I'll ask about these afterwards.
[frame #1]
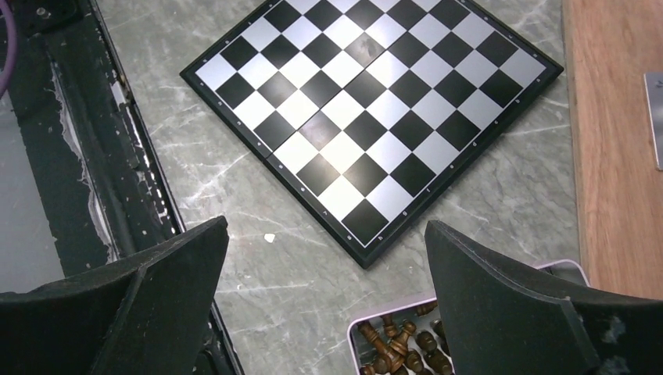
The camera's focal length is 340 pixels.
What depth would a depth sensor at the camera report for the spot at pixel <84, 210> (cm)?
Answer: 34.5
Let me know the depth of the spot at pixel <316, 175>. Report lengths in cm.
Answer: 32.5
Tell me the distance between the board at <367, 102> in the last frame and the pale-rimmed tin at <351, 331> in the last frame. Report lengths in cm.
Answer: 21.4
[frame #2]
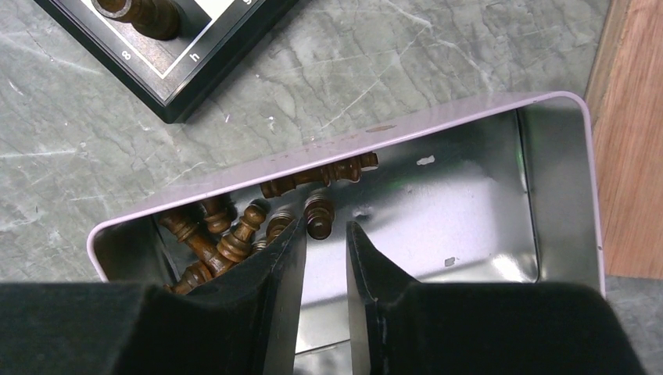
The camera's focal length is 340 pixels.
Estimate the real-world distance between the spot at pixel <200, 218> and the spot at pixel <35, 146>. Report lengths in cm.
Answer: 8.7
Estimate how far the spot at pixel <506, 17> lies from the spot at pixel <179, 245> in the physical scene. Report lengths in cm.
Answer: 19.5
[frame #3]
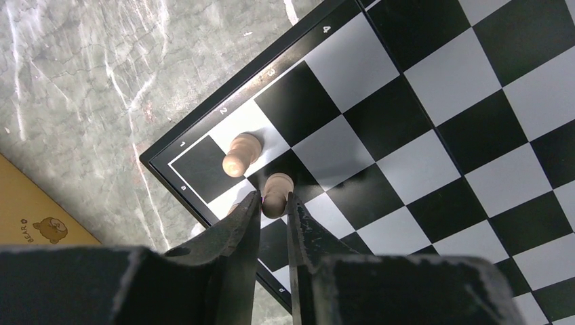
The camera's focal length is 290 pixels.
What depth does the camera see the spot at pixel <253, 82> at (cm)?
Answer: 14.3
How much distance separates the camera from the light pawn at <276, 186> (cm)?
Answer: 15.1
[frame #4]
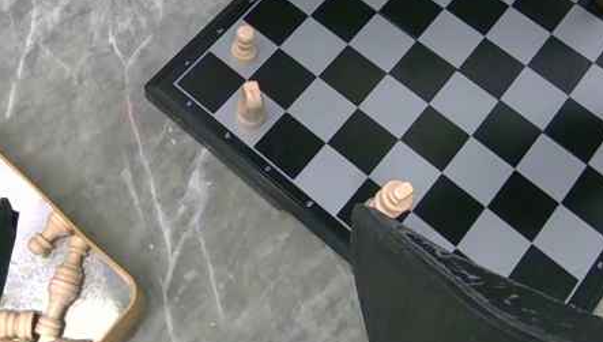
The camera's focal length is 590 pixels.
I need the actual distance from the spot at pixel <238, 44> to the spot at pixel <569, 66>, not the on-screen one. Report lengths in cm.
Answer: 21.4
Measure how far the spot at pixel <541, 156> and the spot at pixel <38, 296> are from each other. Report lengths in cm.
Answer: 31.2
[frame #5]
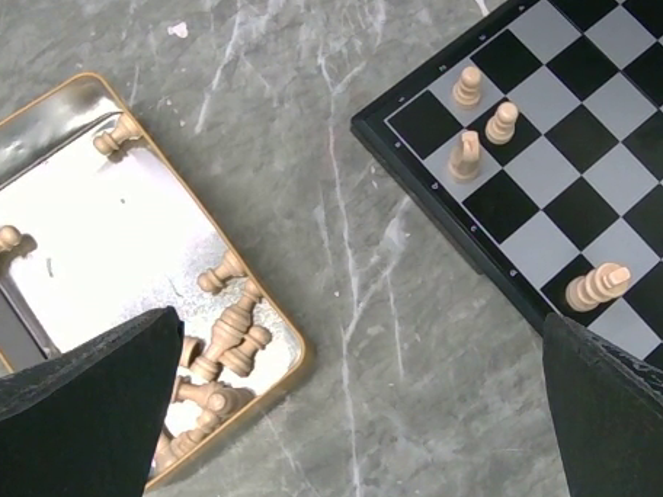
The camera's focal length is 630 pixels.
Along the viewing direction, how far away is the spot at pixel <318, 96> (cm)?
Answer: 37.9
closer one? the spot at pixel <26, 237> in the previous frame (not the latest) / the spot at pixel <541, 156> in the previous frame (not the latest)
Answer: spot at pixel <26, 237> in the previous frame (not the latest)
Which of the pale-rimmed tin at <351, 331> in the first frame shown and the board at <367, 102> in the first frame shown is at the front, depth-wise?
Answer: pale-rimmed tin
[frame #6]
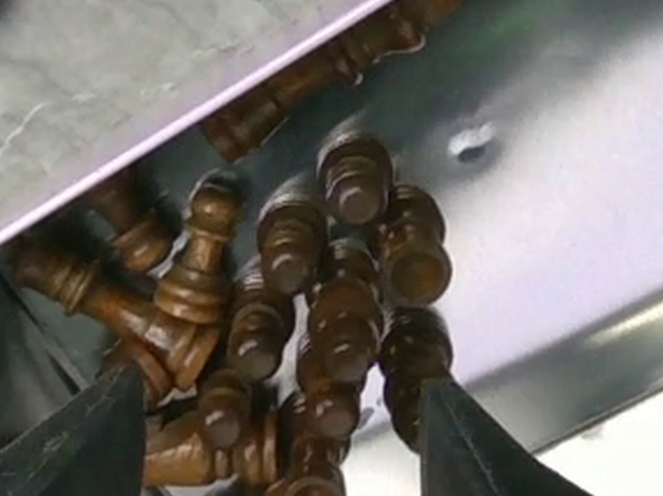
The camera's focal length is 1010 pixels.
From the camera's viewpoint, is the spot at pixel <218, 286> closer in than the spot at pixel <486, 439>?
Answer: No
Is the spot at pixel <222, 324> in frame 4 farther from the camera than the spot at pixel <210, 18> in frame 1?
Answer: No
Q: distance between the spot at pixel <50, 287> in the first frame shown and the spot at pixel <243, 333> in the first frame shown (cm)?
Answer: 26.2
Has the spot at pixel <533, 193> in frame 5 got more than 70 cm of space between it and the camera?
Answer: No
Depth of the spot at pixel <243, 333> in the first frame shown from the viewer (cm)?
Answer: 31.2
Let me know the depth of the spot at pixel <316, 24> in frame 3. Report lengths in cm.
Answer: 12.9
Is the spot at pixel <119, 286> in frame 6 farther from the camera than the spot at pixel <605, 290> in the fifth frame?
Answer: No
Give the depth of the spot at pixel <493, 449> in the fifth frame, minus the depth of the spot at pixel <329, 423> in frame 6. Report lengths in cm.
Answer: 12.5
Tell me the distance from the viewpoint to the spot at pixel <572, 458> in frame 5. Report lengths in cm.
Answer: 12.1
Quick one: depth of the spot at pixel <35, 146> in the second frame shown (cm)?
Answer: 16.3
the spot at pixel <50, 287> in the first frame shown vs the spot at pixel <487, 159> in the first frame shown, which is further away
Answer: spot at pixel <487, 159> in the first frame shown
